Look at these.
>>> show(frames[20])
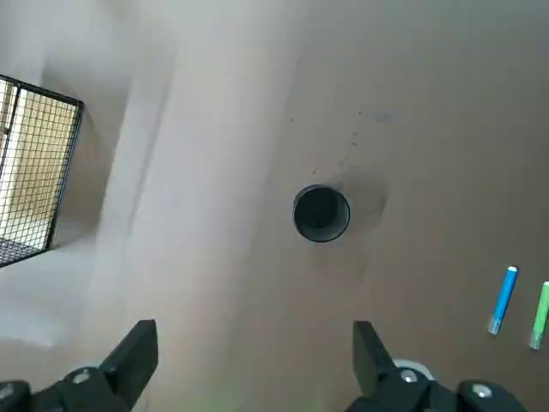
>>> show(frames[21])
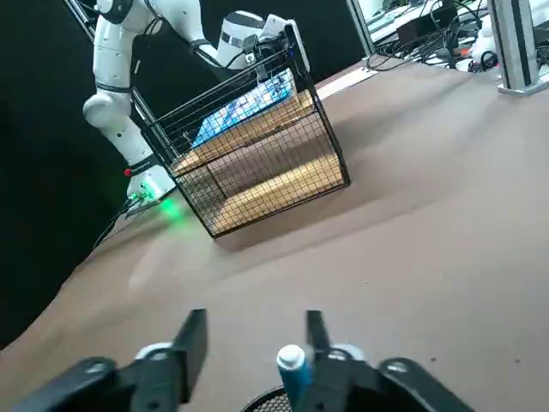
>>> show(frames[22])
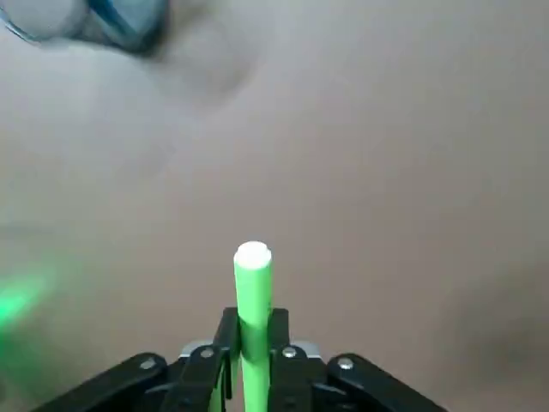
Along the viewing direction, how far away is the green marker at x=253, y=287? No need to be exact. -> Around 13cm.
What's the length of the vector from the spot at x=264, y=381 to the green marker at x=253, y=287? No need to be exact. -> My estimate is 6cm.
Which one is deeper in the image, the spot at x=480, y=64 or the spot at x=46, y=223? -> The spot at x=46, y=223 is the farther one.
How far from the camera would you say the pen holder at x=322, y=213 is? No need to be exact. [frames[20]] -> I'd say 61cm.
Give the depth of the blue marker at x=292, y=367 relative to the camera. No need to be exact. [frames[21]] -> Around 16cm.
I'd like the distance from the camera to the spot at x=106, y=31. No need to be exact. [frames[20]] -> The spot at x=106, y=31 sits about 59cm away.
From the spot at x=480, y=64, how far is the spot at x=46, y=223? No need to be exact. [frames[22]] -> Approximately 51cm.
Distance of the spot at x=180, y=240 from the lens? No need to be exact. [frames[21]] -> Roughly 77cm.
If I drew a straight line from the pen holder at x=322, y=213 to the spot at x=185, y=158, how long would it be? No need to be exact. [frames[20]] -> approx 27cm
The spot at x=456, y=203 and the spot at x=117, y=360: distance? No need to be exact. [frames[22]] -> ~48cm
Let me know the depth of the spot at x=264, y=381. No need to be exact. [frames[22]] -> I'd say 16cm.
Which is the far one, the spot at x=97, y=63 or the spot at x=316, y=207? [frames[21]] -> The more distant is the spot at x=97, y=63.
